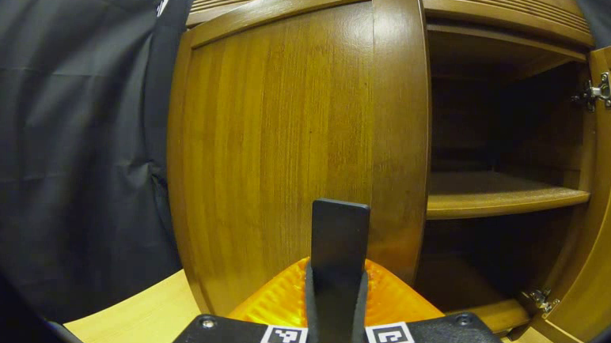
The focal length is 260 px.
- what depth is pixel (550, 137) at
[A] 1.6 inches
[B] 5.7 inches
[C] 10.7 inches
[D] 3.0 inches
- [C]
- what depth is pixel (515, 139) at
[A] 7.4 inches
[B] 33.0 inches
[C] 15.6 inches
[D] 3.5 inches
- [C]
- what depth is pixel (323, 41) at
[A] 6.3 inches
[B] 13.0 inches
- [A]
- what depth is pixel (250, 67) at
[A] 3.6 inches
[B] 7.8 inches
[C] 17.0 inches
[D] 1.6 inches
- [B]
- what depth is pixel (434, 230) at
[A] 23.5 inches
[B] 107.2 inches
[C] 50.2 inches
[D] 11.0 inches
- [A]
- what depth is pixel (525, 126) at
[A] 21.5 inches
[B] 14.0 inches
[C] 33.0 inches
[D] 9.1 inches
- [B]
